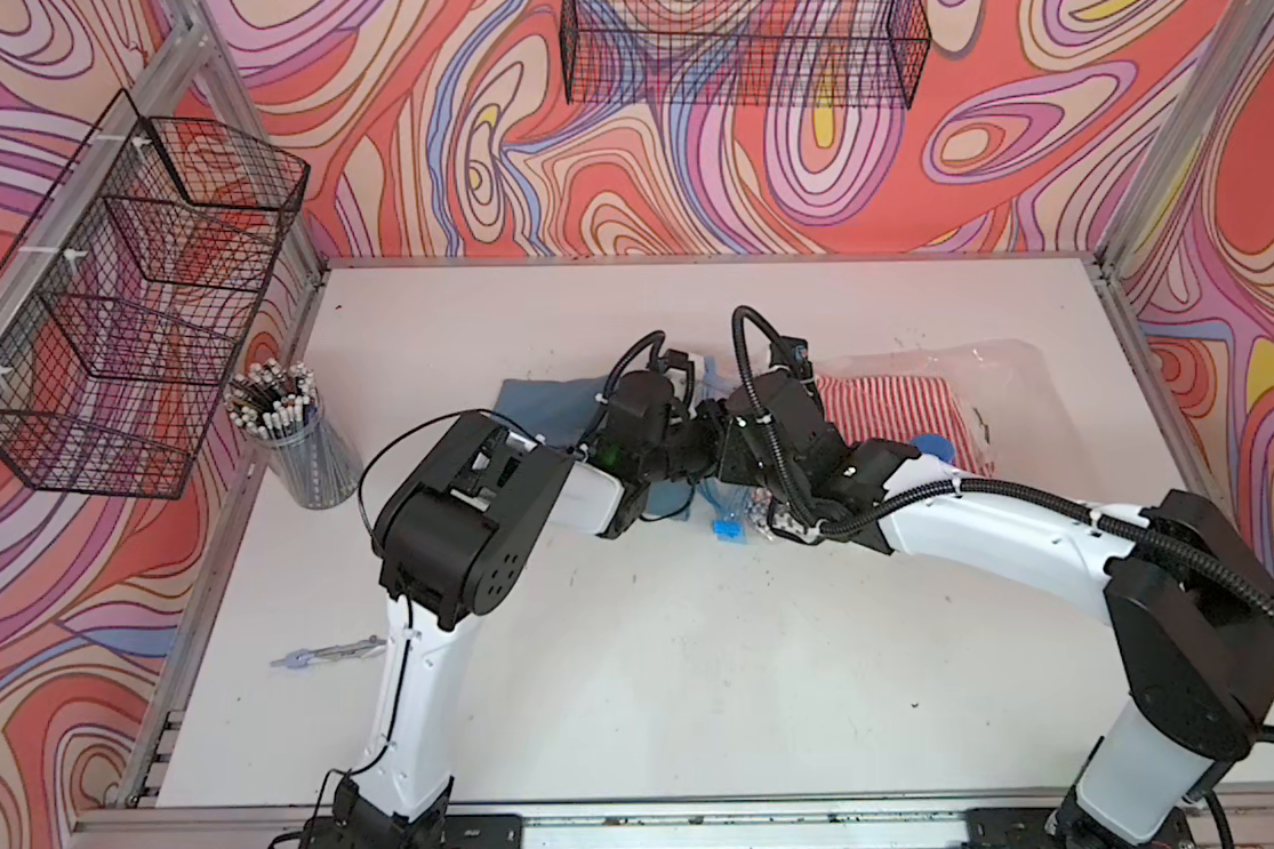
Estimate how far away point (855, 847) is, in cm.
76.5
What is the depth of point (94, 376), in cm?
75.4
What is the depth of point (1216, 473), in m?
1.046
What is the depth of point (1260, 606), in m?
0.424
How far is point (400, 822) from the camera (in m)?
0.635
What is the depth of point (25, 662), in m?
0.722
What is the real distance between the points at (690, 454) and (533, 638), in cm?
25.6
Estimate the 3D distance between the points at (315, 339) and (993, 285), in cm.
97.8
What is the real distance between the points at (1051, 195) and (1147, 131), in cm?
14.1
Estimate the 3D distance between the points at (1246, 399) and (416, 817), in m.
0.975
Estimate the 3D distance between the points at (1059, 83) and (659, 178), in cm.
52.5
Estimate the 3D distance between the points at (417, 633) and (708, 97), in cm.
75.8
